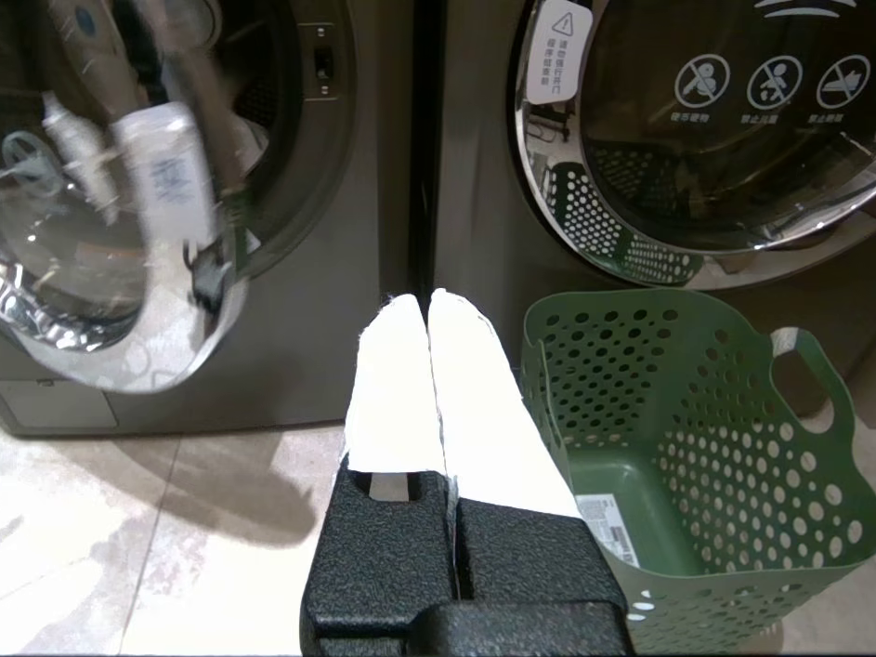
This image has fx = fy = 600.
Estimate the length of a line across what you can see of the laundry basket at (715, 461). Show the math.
True size ≈ 38.4 cm
Endpoints: (639, 290), (784, 615)
Apparent size = √((784 − 639)² + (615 − 290)²) = 356 px
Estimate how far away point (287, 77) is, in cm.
66.3
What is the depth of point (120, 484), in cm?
92.0
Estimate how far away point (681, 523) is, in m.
0.82
